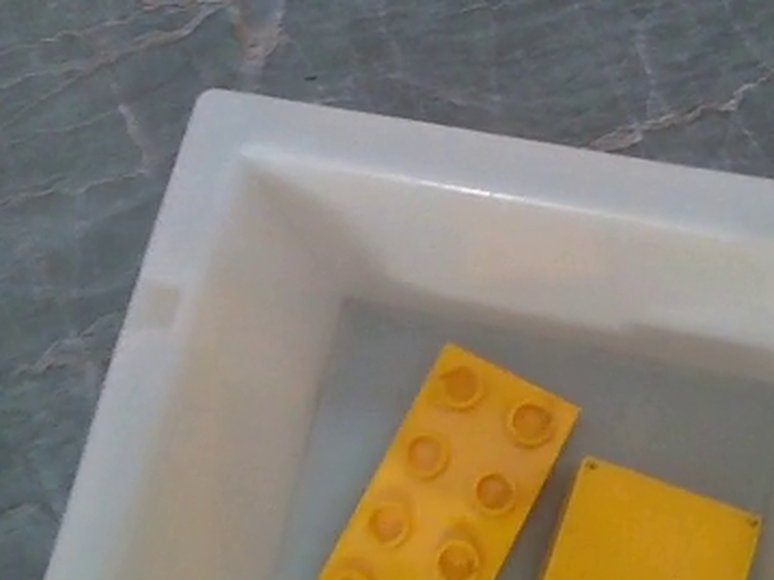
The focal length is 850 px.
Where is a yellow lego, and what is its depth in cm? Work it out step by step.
Location: (436, 522)
Edges: (373, 478), (508, 551)
Span in the image = √((508 − 373)² + (551 − 478)²) = 153 px
Physical span ≈ 3.1 cm
Distance = focal length × physical span / span in the image = 850 × 3.1 / 153 = 17.2 cm
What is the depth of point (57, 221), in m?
0.217
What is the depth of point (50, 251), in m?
0.215
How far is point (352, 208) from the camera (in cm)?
13.5
